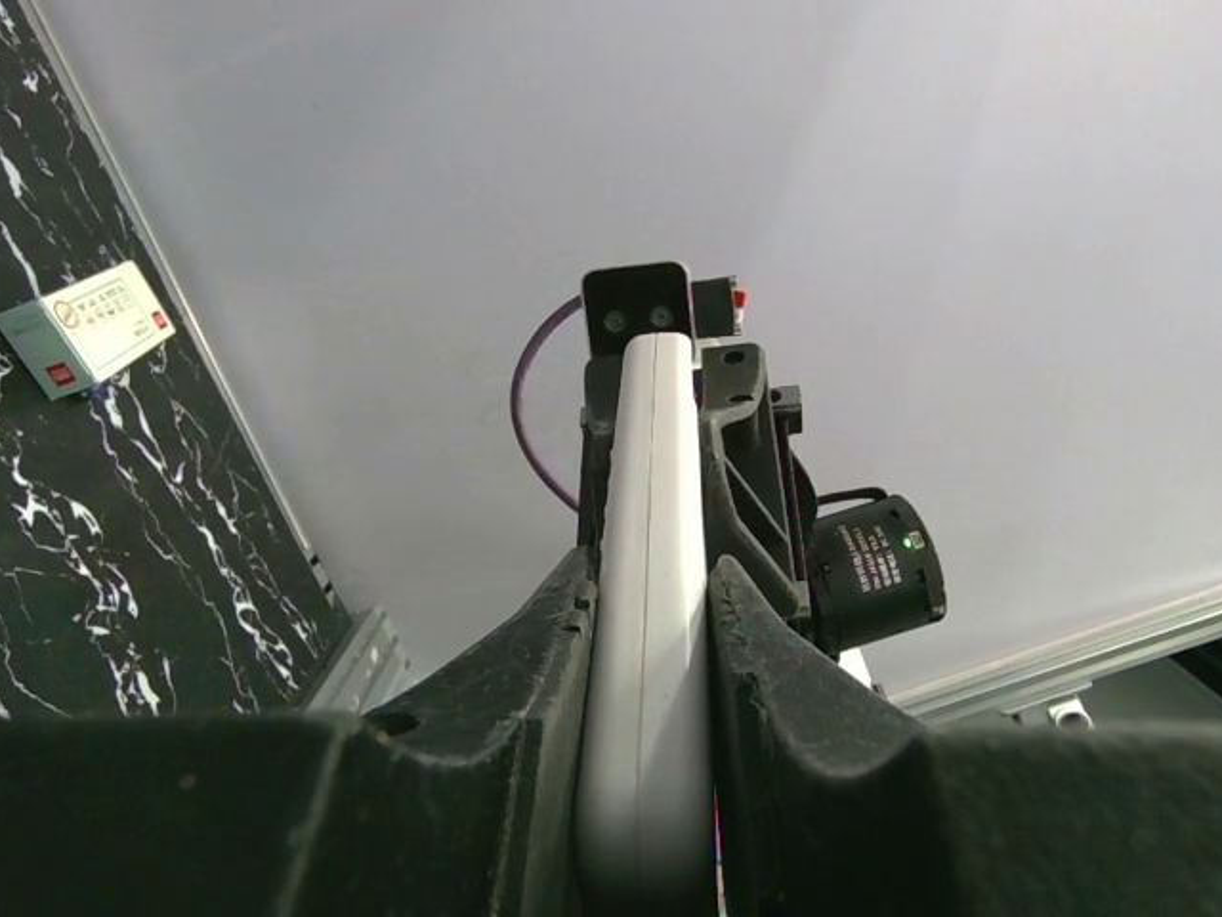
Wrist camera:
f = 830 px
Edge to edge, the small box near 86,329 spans 0.059 meters.
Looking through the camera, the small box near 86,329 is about 0.495 meters away.
